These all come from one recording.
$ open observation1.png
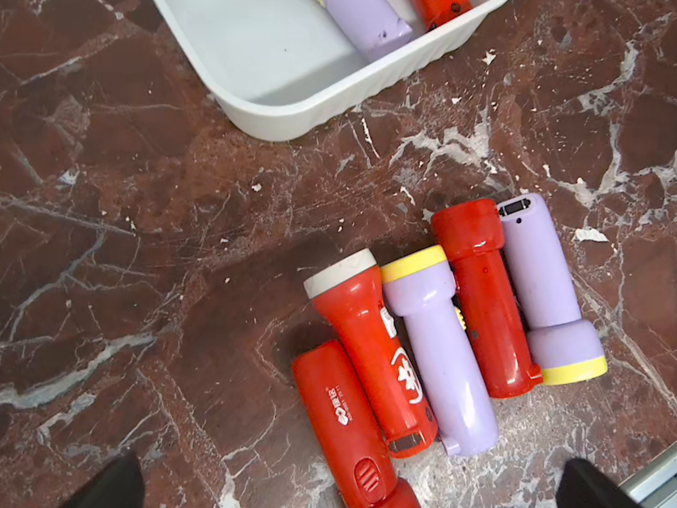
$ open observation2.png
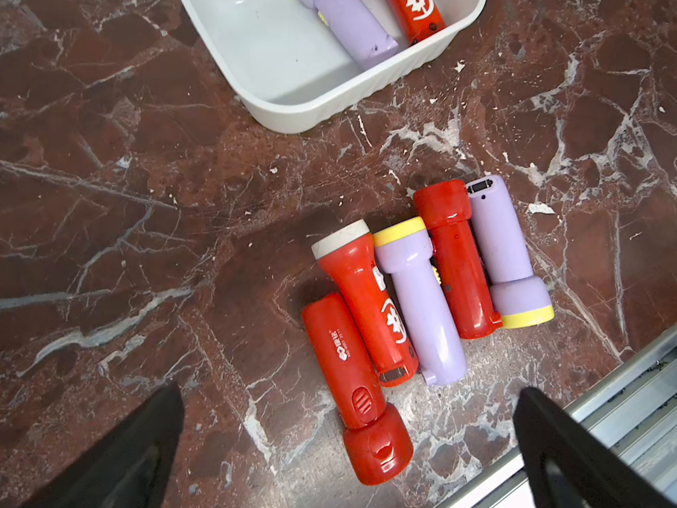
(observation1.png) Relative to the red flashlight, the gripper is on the left.
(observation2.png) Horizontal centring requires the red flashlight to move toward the left.
